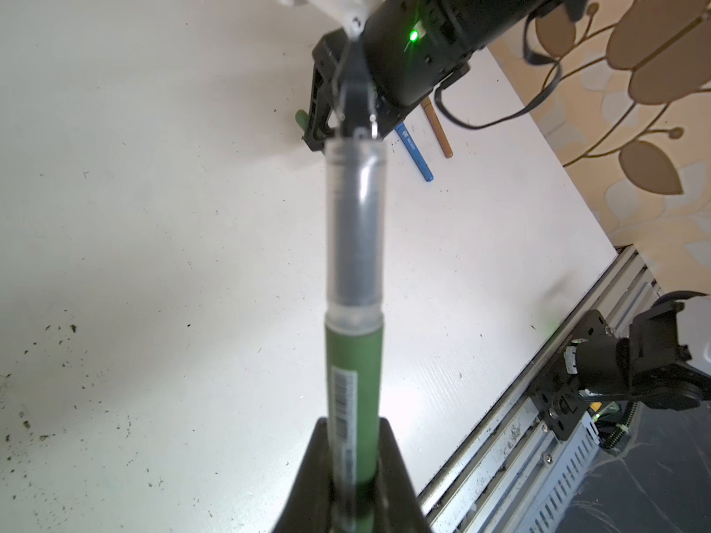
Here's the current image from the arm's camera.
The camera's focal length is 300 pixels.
Query: What's the z-distance of the dark green pen at (352, 369) from the camera (cm)?
Result: 5.9
Query: Distance between the orange-brown pen at (437, 131) and the spot at (57, 181) please
Use cm.
Result: 43.5
Query: Next: the blue pen at (414, 154) or the spot at (436, 359), which is closer to the camera?
Result: spot at (436, 359)
